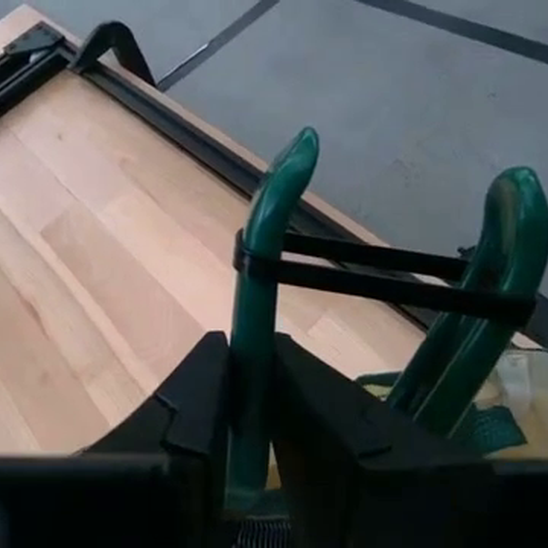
Prompt: How far off is the shears at column 250, row 358 from whoever took this picture? Tell me briefly.
Response: The shears at column 250, row 358 lies at roughly 9.6 centimetres from the camera.

